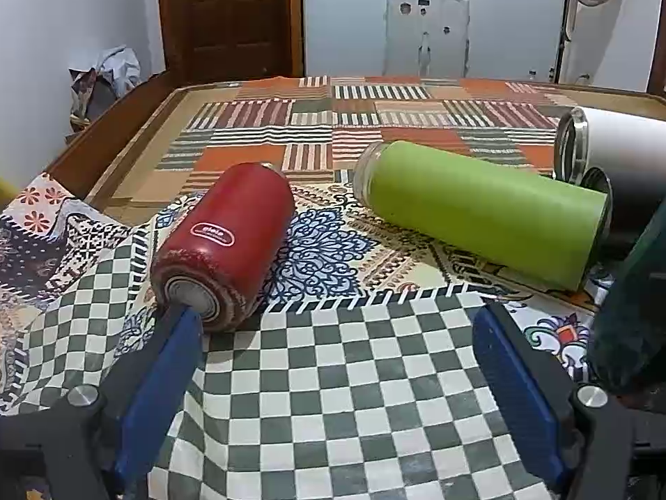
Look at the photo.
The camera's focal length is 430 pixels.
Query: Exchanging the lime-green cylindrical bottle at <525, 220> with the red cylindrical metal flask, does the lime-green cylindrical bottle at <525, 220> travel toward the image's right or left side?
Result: Left.
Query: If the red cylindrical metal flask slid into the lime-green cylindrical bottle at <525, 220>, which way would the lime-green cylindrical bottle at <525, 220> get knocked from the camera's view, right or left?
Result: Right.
